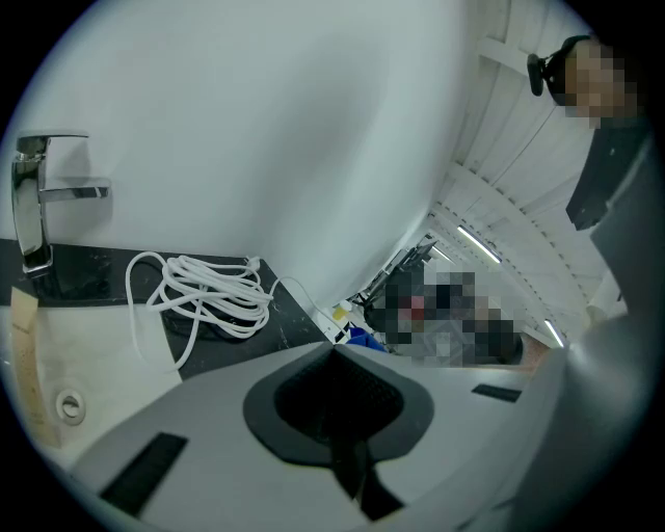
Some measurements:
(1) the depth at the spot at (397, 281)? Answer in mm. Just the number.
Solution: 2591
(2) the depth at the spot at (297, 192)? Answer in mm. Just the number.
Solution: 615
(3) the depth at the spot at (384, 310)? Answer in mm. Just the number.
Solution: 2518
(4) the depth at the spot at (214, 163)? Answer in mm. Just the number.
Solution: 312
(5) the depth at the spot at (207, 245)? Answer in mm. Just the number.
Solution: 448
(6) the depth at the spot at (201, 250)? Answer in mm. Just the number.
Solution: 439
